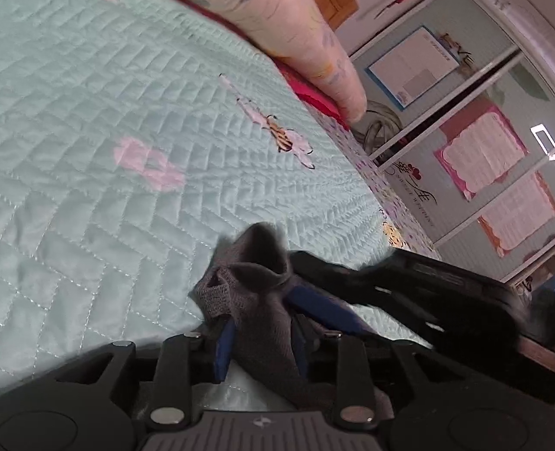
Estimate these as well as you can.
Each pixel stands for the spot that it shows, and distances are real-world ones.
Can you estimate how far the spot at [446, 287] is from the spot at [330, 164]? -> Just about 0.425 m.
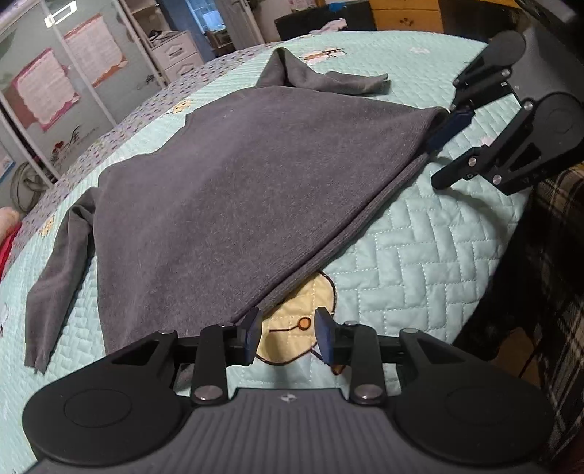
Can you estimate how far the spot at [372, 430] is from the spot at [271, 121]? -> Just about 0.368 m.
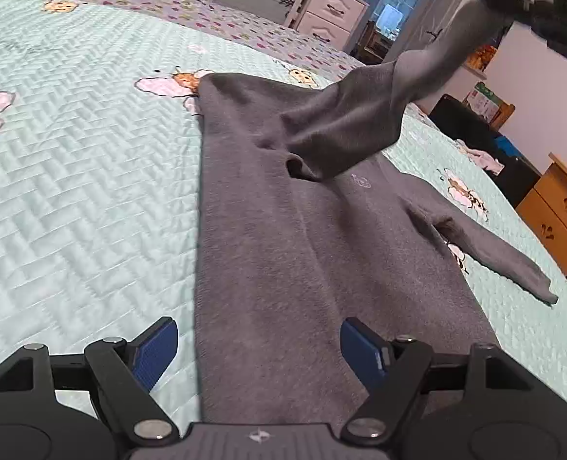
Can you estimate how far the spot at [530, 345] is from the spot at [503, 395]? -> Just about 0.439 m.
